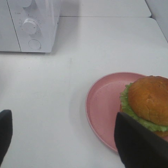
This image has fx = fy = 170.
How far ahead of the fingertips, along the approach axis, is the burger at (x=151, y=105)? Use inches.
It's 5.0 in.
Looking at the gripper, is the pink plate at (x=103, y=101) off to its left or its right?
I'm going with right.
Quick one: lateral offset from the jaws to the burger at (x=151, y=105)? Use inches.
Something like 5.1 in to the right.
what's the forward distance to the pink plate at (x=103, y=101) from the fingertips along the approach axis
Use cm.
Approx. 24.9 cm.
